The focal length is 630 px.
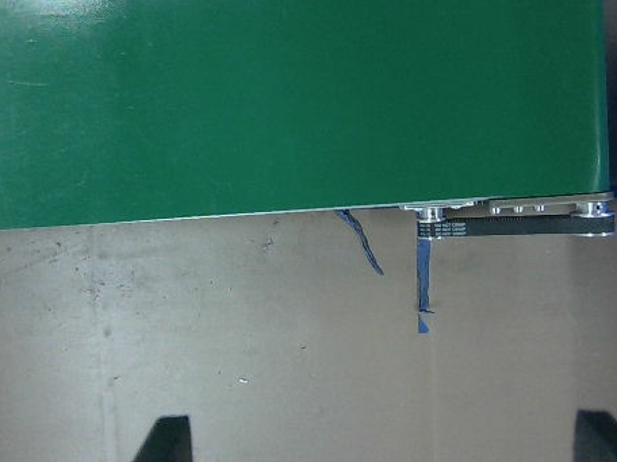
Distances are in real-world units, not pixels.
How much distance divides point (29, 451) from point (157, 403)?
0.368ft

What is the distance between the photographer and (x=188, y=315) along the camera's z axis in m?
0.494

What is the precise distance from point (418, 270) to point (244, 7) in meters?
0.228

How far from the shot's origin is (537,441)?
0.488 meters

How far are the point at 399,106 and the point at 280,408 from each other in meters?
0.254

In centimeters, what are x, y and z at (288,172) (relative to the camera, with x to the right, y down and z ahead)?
(-1.3, -3.8, 40.2)

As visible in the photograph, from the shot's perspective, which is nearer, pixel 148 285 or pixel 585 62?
pixel 585 62

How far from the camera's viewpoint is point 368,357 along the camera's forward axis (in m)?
0.488

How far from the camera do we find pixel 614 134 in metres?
0.455

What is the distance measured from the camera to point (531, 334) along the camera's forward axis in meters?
0.478

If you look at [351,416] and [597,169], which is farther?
[351,416]

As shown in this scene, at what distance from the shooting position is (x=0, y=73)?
409mm

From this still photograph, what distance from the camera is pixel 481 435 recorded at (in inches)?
19.29

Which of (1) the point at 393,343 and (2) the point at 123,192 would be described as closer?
(2) the point at 123,192

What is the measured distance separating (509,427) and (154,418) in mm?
276

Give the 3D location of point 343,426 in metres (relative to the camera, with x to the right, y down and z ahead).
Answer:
(0.027, 0.152, 0.496)

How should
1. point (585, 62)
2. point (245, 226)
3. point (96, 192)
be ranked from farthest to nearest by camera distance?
point (245, 226)
point (96, 192)
point (585, 62)

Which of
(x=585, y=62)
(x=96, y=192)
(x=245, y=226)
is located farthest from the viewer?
(x=245, y=226)

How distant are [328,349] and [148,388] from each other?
0.473ft

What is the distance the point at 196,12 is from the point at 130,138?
91mm

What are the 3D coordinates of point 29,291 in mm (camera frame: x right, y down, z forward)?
(-216, 46, 499)

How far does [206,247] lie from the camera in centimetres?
48.6

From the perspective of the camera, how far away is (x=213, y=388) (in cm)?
49.9
